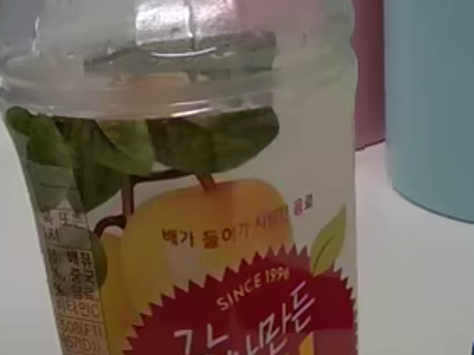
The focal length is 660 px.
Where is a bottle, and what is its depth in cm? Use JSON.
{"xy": [179, 88], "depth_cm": 9.8}
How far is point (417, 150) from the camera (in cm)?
37.4
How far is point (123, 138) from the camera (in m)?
0.10
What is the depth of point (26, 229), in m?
0.40
